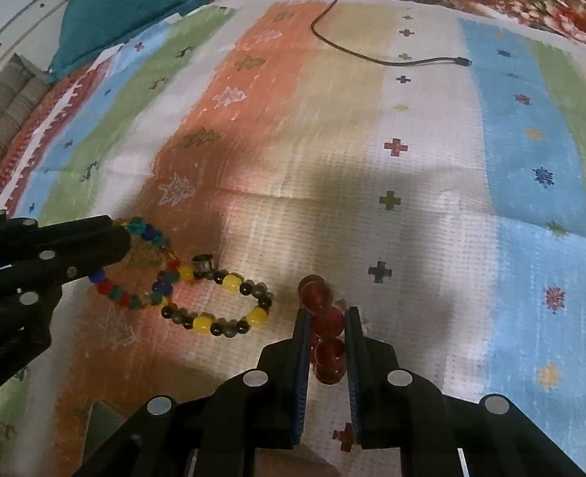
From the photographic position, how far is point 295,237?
23.4 centimetres

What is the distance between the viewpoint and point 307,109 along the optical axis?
295mm

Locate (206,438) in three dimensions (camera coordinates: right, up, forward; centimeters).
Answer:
(-2.1, -4.4, 5.8)

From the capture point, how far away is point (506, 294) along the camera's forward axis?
17.9 centimetres

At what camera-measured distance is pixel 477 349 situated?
0.169 meters

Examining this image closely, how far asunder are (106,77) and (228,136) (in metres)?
0.383

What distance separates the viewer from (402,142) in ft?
0.835

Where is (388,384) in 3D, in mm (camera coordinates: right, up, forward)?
(24, -38, 73)

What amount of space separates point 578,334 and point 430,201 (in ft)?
0.530

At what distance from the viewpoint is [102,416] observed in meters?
0.137

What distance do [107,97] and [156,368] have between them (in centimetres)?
43.4

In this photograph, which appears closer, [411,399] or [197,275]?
[411,399]

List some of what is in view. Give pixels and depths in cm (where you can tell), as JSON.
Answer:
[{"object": "colored bead bracelet", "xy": [149, 268]}, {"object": "striped cloth", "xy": [435, 196], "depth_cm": 22.4}, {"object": "small metal ring", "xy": [202, 262]}]

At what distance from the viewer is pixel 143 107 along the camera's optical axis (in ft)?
1.162

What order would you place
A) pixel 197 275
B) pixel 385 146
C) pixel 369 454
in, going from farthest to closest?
pixel 385 146
pixel 197 275
pixel 369 454

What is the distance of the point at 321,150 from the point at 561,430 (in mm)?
301

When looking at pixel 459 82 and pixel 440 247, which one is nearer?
pixel 440 247

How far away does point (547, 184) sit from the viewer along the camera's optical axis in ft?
0.683
